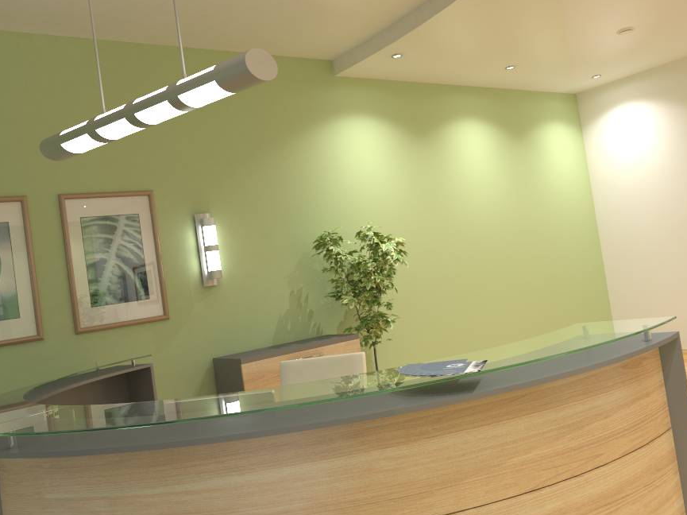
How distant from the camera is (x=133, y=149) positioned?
17.7 feet

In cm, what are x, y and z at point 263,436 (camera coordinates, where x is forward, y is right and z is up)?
(199, -22, -50)

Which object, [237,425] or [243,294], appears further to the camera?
[243,294]

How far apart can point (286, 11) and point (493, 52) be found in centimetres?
228

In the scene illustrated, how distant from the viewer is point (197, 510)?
6.84 ft

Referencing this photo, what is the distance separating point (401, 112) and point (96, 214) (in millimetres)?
3291

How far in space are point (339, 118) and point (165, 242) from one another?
2.13 m

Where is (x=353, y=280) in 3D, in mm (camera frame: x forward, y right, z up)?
(6141, 83, -196)

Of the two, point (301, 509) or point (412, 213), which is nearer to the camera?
point (301, 509)

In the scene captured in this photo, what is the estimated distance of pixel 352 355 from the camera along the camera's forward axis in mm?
3820

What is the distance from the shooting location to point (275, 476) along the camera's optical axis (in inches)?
81.2

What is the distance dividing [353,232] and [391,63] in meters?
1.61

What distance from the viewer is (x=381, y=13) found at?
560 cm

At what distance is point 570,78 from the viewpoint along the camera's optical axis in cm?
808

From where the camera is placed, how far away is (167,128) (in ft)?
18.3

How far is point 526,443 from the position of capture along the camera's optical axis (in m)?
2.20

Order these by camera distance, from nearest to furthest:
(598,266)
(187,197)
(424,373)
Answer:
(424,373) → (187,197) → (598,266)

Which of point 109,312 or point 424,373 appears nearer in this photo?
point 424,373

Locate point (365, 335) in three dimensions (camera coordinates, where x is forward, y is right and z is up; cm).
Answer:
(610, 19, -67)

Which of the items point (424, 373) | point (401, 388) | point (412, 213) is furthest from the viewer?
point (412, 213)

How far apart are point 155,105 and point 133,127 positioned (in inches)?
9.6

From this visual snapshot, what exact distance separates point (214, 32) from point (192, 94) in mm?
2923

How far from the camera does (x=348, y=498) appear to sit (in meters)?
2.06
